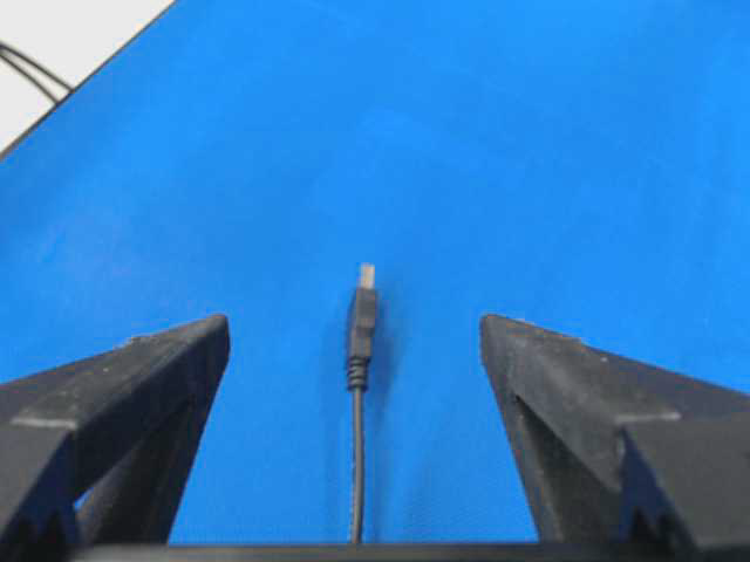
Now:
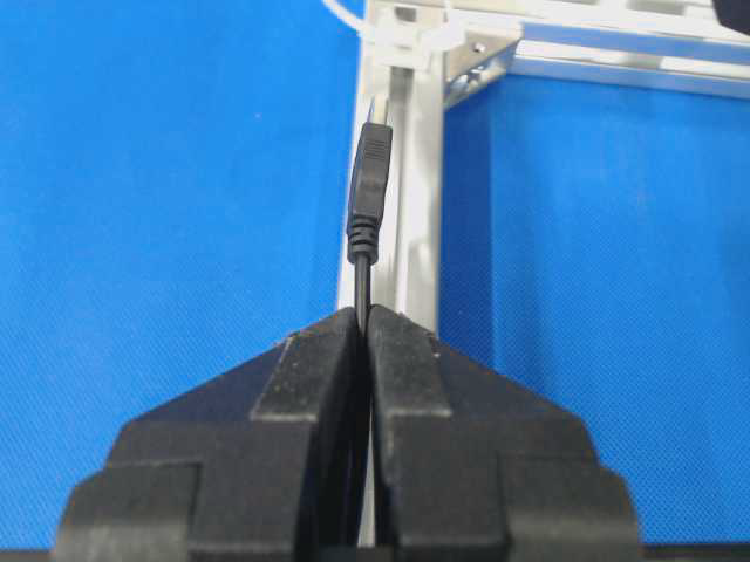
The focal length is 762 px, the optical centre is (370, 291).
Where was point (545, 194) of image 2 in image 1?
out of view
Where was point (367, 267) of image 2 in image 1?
moved
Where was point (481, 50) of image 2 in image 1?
out of view
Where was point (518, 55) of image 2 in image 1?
out of view
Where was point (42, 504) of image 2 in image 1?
out of view
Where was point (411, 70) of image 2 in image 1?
out of view
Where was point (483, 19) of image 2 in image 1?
out of view
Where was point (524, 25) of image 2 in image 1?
out of view
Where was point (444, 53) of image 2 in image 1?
out of view
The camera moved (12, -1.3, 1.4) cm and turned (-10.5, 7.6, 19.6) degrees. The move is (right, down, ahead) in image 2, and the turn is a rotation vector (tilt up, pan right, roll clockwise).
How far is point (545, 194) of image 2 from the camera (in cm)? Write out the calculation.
In image 1: out of view, so can't triangulate
Estimated depth ≈ 27.6 cm
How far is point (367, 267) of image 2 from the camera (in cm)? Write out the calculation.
In image 1: it moved, so can't triangulate
Estimated depth ≈ 14.7 cm
